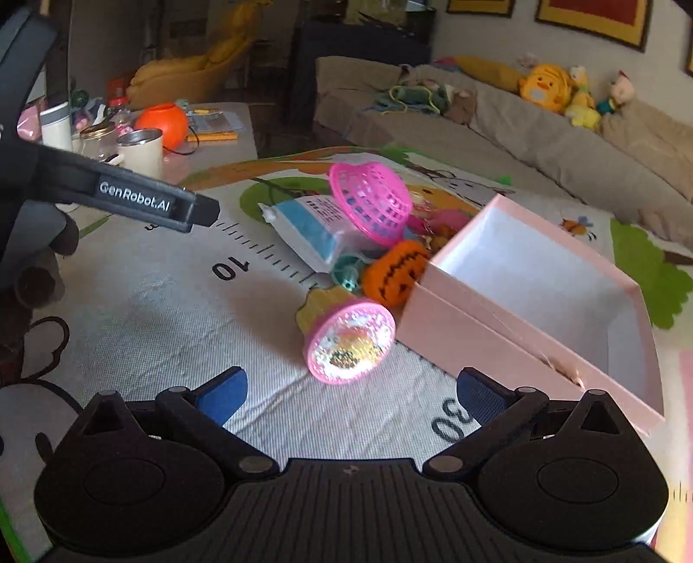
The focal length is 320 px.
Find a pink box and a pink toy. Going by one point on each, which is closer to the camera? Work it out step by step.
Pink box: at (513, 299), depth ≈ 29.5 cm
Pink toy: at (369, 192), depth ≈ 22.8 cm
Comparison: 22.8 < 29.5
Answer: pink toy
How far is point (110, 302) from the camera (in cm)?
20.1
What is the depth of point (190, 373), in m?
0.178
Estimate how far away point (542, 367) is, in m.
0.163
